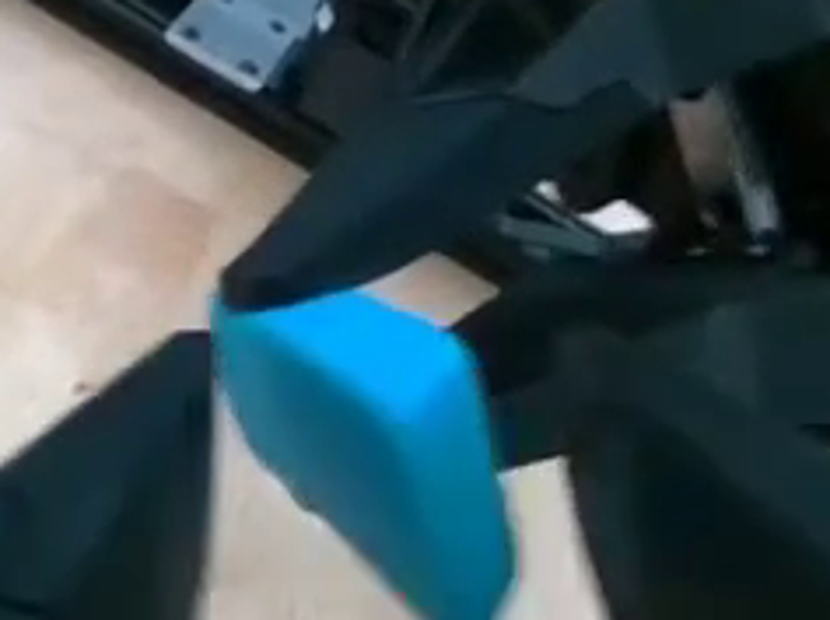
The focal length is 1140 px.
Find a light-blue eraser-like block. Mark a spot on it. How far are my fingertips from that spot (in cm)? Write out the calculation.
Where the fingertips would meet: at (381, 367), depth ≈ 11.0 cm
Light-blue eraser-like block: at (348, 380), depth ≈ 9.8 cm
Ahead = object depth - fingertip depth = 9.8 - 11.0 = -1.2 cm
Right of the fingertips ≈ -0.4 cm
Down from the fingertips ≈ -0.1 cm
Total distance = √(ahead² + right² + down²) = √((-1.2)² + (-0.4)² + (-0.1)²) = 1.3 cm
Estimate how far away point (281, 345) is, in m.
0.10
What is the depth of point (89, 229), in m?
0.42
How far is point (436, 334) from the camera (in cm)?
10.1
